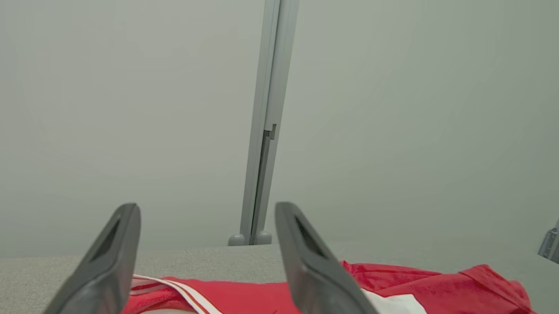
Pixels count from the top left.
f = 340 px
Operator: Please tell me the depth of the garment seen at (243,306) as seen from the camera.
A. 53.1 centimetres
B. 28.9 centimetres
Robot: B. 28.9 centimetres
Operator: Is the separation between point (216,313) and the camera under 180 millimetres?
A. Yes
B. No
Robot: B. No
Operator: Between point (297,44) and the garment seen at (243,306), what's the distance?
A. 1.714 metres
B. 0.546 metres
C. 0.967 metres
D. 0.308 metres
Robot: B. 0.546 metres
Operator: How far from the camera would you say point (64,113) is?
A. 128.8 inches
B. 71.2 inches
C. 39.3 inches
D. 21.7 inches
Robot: D. 21.7 inches
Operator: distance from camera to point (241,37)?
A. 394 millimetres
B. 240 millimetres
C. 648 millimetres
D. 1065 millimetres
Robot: C. 648 millimetres
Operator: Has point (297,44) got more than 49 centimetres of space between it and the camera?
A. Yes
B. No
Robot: A. Yes
